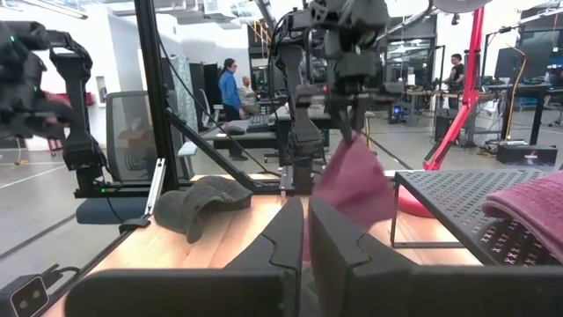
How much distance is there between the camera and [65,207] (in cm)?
281.0

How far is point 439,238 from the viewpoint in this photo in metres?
0.518

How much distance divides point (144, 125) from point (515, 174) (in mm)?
1866

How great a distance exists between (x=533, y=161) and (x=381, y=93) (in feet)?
13.332

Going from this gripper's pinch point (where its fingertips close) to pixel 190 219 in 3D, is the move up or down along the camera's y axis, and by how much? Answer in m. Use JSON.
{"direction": "down", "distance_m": 0.090}

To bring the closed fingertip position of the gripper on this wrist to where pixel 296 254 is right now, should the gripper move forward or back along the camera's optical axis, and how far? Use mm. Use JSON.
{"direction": "back", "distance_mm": 45}

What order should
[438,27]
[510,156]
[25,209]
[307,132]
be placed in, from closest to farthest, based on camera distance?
[307,132], [25,209], [510,156], [438,27]

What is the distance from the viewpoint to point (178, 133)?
820 millimetres

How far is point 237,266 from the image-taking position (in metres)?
0.058

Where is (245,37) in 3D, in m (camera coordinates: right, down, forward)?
(-0.549, -2.032, 4.691)

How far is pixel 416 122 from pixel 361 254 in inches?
222.95

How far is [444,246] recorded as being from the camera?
1.616ft

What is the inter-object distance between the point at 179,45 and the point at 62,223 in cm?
332.4

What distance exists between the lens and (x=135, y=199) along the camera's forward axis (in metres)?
0.881

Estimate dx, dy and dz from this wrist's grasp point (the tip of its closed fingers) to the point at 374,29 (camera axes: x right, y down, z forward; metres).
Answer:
(0.135, -0.220, 0.326)

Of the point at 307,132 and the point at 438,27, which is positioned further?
the point at 438,27

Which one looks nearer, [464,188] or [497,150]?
[464,188]

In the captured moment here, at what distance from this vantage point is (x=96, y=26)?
3.838 metres

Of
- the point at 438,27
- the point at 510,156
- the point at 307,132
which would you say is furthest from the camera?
the point at 438,27

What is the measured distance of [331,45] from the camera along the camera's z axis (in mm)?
494

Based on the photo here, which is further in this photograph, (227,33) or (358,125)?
(227,33)

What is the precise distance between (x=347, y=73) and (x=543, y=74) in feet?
14.595

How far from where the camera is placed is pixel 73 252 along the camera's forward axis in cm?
205.6

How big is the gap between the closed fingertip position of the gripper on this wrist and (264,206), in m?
0.590

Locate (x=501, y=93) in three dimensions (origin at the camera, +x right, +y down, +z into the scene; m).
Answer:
(2.795, -0.841, 3.544)

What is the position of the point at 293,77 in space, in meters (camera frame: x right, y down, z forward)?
(0.037, -0.216, 0.745)

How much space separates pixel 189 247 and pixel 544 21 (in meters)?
4.981
